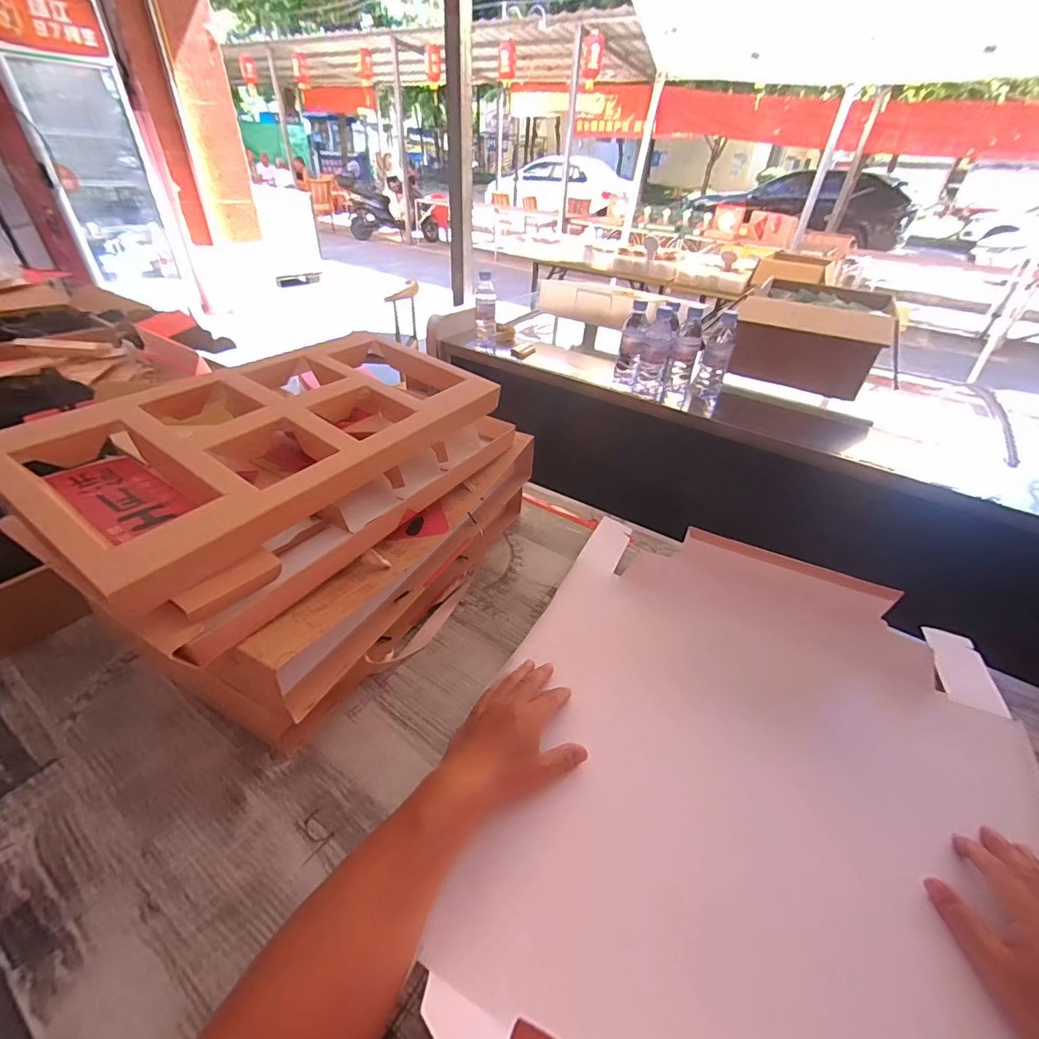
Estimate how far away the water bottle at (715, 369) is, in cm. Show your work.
Edges: (729, 310), (703, 415)
Real size ≈ 24.2 cm
Size in pixels = √((729 − 703)² + (415 − 310)²) = 108 px
Focal length ≈ 470 px
Distance = focal length × real size ÷ size in pixels = 470 × 24.2 ÷ 108 = 105.3 cm
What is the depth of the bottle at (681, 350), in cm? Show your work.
Edges: (698, 306), (669, 405)
Real size ≈ 23.6 cm
Size in pixels = √((698 − 669)² + (405 − 306)²) = 103 px
Distance = focal length × real size ÷ size in pixels = 470 × 23.6 ÷ 103 = 107.7 cm
